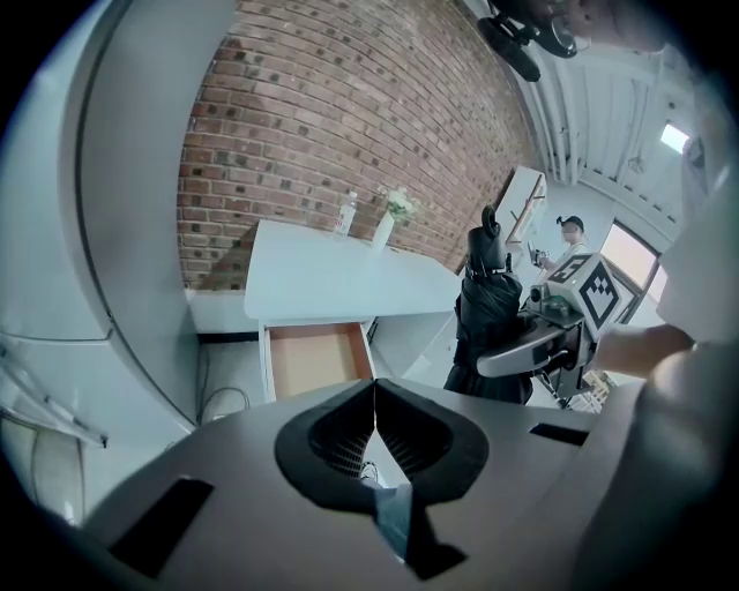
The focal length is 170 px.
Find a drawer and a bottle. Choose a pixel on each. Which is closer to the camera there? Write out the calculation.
Drawer: pixel (308, 358), depth ≈ 50.8 cm
Bottle: pixel (348, 212), depth ≈ 69.4 cm
Compare the depths: 50.8 < 69.4
Closer to the camera: drawer
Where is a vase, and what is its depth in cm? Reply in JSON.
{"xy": [386, 224], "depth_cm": 81.5}
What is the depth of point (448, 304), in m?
0.675
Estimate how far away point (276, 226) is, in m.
0.646
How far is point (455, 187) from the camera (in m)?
1.049
